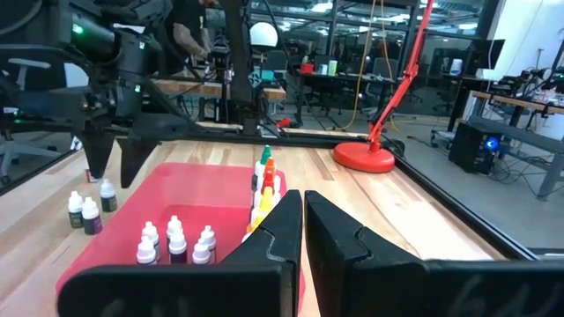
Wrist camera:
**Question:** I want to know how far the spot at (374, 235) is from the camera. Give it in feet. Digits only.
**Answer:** 0.2

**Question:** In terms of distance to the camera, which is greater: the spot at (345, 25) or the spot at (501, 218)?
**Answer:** spot at (345, 25)

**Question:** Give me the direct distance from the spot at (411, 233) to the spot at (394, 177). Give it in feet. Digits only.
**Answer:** 0.8

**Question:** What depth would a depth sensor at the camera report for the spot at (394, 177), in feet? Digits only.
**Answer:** 2.1

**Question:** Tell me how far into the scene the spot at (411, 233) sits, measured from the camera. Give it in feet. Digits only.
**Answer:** 1.4

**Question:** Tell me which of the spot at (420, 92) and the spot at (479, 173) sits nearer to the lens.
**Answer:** spot at (479, 173)

